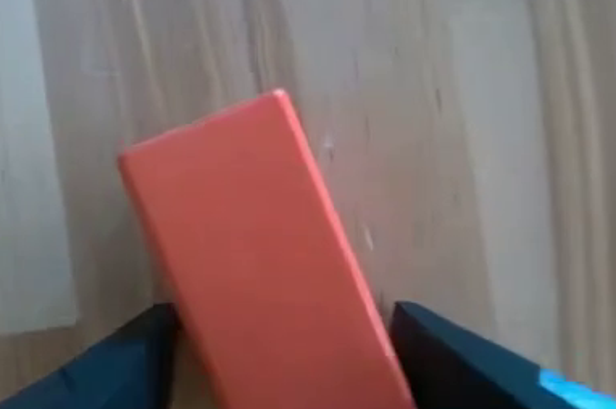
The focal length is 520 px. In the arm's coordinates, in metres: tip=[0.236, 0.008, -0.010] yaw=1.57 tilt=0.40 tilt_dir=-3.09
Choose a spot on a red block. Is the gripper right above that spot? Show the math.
Red block: at (268, 290)
Spot straight below the gripper: (289, 323)
Gap right in the picture ≈ -0.005 m
Gap up in the picture ≈ 0.009 m
Picture right, in the arm's axes = (cos(yaw), sin(yaw)) = (cos(1.57), sin(1.57)) = (0.001, 1.000)
Picture up, in the arm's axes = (-sin(yaw), cos(yaw)) = (-1.000, 0.001)
Move = gap right * picture right + gap up * picture up = -0.005 * (0.001, 1.000) + 0.009 * (-1.000, 0.001) = (-0.009, -0.005) m
Goal = tip + move = (0.236, 0.008) + (-0.009, -0.005) = (0.227, 0.003) m
Distance to move = sqrt((-0.009)^2 + (-0.005)^2) = 0.010 m
Lined up (within 0.02 m)? 0.010 < 0.02, so yes
